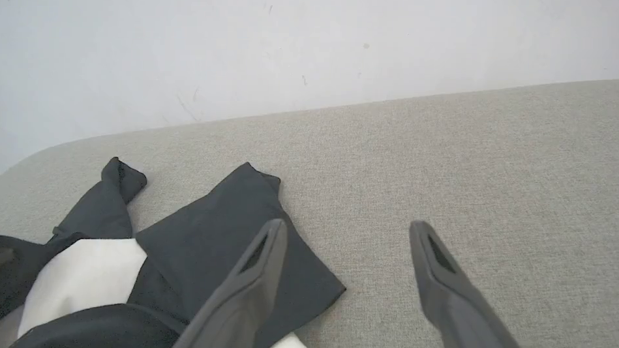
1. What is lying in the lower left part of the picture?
It is a piece of dark and white fabric that looks like a garment.
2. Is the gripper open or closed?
The gripper is open.
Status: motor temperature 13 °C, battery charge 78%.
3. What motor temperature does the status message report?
The motor temperature is 13 °C.
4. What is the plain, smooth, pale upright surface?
A white wall
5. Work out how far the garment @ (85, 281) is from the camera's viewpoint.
approximately 23.9 centimetres
